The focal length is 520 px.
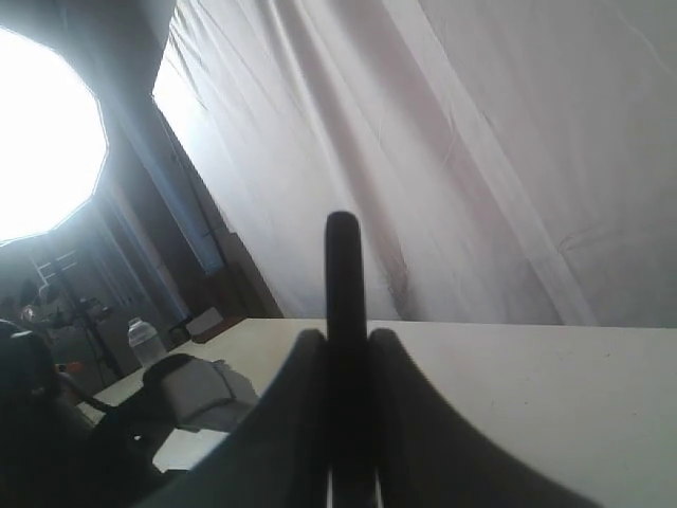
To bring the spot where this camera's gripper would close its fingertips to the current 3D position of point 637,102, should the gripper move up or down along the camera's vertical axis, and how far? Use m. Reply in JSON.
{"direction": "up", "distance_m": 0.168}

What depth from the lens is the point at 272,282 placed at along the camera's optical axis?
205.1 centimetres

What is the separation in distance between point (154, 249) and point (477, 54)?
3330 millimetres

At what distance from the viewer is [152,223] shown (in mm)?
3518

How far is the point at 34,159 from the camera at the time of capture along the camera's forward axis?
2312 mm

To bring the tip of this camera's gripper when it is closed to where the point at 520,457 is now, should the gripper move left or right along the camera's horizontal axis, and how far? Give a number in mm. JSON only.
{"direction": "right", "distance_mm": 151}

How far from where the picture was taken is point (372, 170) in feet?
3.404

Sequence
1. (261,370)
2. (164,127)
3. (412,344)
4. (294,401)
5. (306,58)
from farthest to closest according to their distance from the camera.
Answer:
(164,127) > (261,370) > (306,58) > (412,344) > (294,401)

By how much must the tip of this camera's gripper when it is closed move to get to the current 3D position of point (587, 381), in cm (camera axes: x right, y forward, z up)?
(23.3, 37.3, -10.7)

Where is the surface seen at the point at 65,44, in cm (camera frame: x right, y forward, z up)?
(-171.3, 331.3, 117.7)

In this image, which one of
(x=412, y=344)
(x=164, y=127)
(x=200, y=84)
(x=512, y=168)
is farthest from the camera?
(x=164, y=127)

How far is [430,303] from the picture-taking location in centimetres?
108.7

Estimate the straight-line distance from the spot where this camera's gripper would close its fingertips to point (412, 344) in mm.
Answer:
734

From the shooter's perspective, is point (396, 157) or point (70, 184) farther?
point (70, 184)

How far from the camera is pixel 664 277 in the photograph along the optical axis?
0.612 meters

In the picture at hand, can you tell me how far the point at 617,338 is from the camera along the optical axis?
0.541 m

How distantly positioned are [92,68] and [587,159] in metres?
3.413

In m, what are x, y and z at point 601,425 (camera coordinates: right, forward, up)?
(0.212, 0.423, -0.156)

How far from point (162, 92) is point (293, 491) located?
7.239ft

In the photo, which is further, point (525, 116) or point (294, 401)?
point (525, 116)

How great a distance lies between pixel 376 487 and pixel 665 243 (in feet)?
2.008

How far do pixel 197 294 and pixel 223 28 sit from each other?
231.6cm

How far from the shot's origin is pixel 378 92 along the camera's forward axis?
900 millimetres

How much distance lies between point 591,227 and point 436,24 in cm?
33.9

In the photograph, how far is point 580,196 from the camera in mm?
656

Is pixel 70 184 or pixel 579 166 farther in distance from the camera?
pixel 70 184

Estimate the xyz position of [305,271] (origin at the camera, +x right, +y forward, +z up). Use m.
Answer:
(-0.102, 1.648, -0.125)
